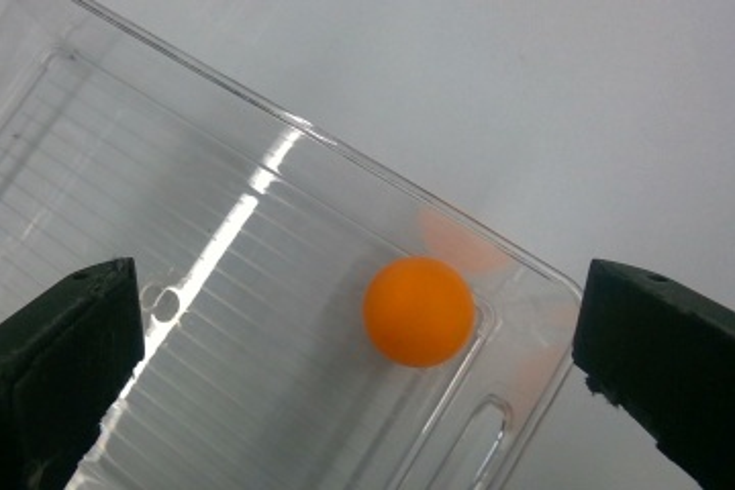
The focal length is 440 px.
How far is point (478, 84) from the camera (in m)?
0.206
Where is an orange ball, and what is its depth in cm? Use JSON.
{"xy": [419, 301], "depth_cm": 15.6}
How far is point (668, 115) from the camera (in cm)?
19.5
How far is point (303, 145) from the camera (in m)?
0.210
